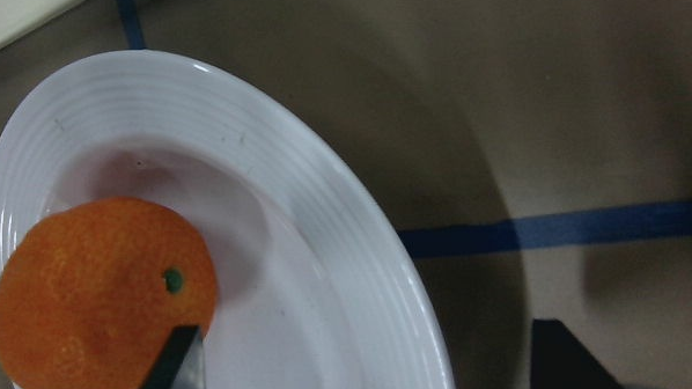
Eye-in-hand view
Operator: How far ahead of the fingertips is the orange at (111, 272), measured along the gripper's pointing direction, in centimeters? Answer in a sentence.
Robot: For the fingertips to be even with the orange at (111, 272), the arm must advance 1.4 cm.
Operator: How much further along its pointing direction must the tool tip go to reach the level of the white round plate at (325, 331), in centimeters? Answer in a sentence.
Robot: Along the gripper's pointing direction, the white round plate at (325, 331) lies ahead of the fingertips by 3.4 cm.
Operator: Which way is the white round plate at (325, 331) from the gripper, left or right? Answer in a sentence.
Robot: The side of the gripper that the white round plate at (325, 331) is on is the left.
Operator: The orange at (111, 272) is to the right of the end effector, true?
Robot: nope
